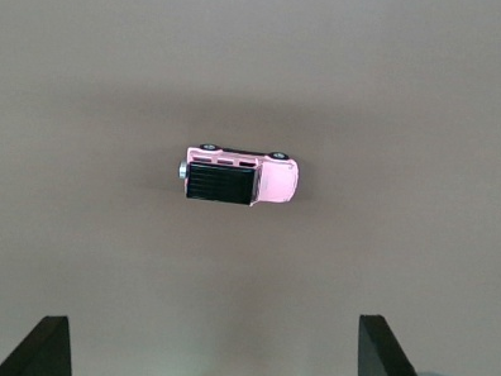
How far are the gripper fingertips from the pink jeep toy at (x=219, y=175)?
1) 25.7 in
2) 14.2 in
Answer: 2
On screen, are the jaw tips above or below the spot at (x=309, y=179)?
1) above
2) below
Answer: 2
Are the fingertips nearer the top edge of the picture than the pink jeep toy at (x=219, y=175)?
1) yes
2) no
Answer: 2
